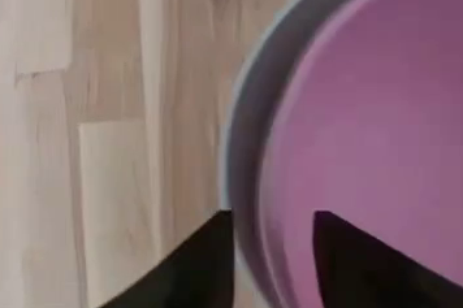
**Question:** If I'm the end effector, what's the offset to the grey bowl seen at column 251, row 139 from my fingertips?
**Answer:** left 0.5 centimeters, up 0.9 centimeters and forward 4.2 centimeters

